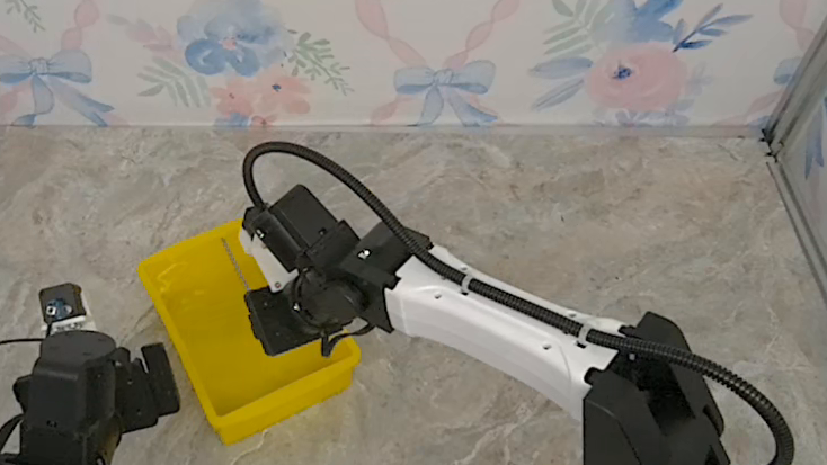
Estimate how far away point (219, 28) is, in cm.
113.0
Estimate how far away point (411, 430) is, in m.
0.943
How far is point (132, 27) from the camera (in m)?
1.124
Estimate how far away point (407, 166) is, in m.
1.189
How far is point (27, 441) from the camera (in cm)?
62.5
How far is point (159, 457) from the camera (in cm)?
92.2
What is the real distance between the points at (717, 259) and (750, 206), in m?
0.114
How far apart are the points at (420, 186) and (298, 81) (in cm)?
22.9
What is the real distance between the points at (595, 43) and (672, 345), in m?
0.682
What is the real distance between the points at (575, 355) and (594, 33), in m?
0.688
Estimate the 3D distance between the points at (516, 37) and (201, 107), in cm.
45.9
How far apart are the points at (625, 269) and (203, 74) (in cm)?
62.9
